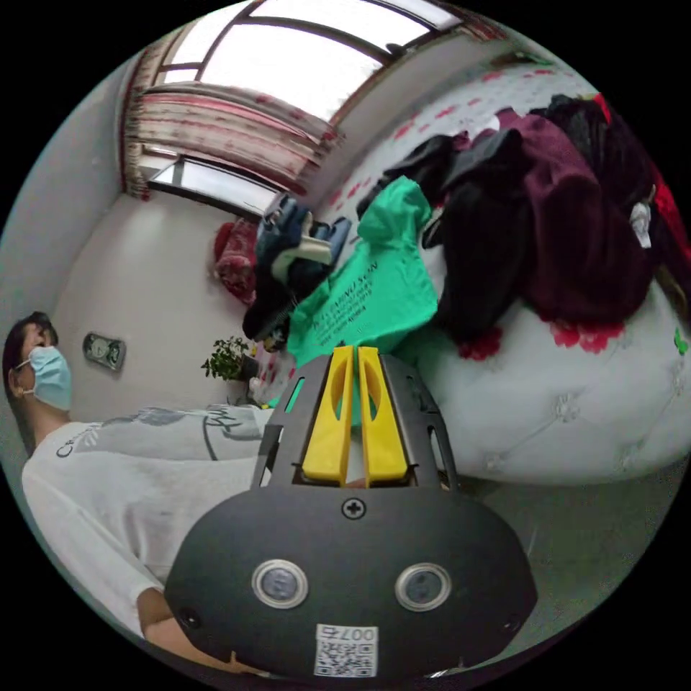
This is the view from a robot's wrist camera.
### Estimate depth: the spot at pixel column 327, row 497. [inches] Round it.
roughly 2 inches

### Depth comparison between the spot at pixel column 384, row 195 and the spot at pixel column 517, row 390: which is farther?
the spot at pixel column 384, row 195

### How much further from the lens than the spot at pixel column 466, row 227 is the spot at pixel column 339, row 188? [inches] Round it.
roughly 54 inches

### depth from camera for the spot at pixel column 502, row 402
[inches] Round it.
roughly 12 inches

### Check whether the distance from the camera to the spot at pixel column 190, row 371 exceeds 60 inches.
yep

### How far is the spot at pixel column 466, row 227 away from the spot at pixel column 190, row 371? [inches] Round it.
roughly 102 inches

